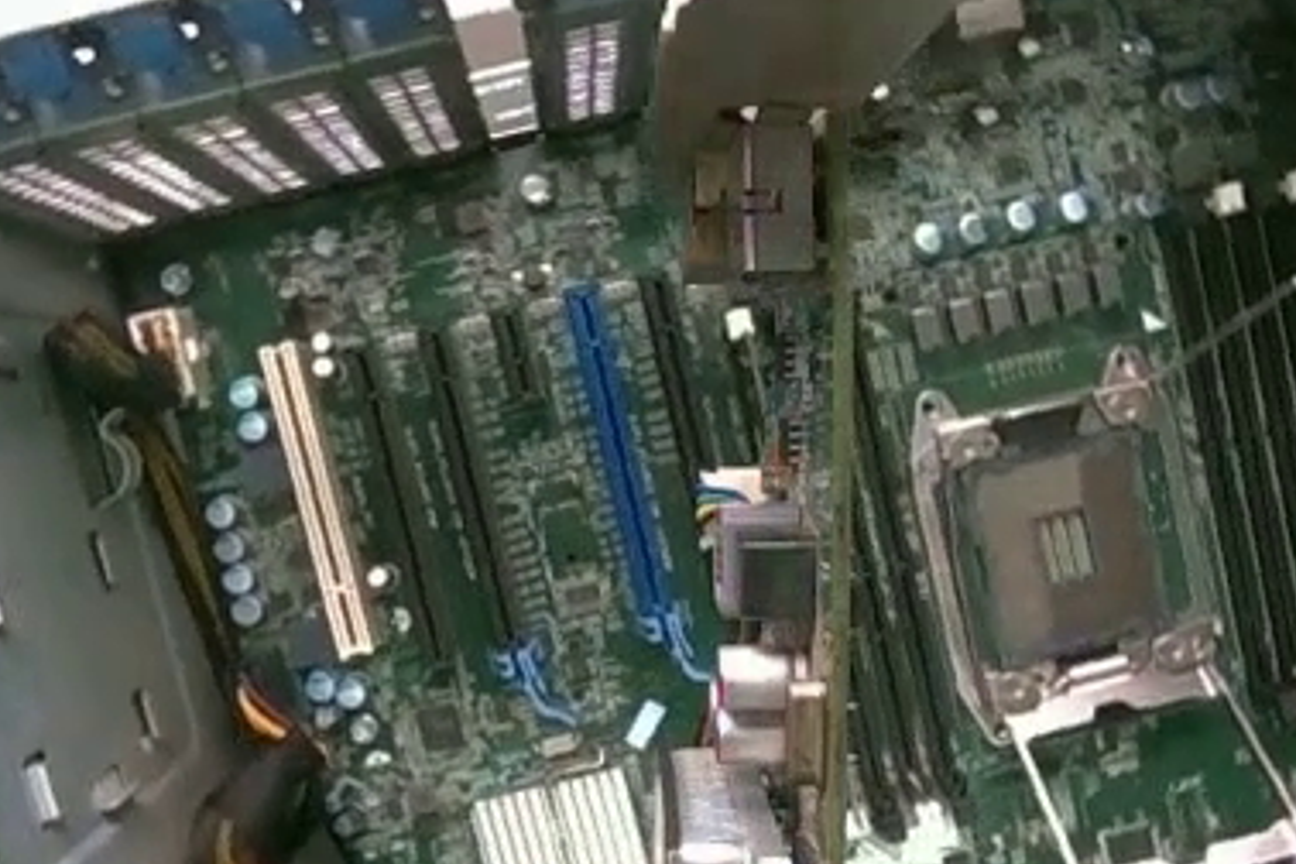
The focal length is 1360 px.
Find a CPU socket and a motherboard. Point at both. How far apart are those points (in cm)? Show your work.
CPU socket: pixel (1061, 622), depth ≈ 37.9 cm
Motherboard: pixel (485, 440), depth ≈ 37.0 cm
Difference across the image ≈ 16.8 cm
Depth difference = 37.9 - 37.0 = 0.9 cm
Distance = sqrt(difference across the image^2 + depth difference^2) = sqrt(16.8^2 + 0.9^2) = 16.8 cm
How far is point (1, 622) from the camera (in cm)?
25.4
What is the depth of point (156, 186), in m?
0.315
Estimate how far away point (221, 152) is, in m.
0.299
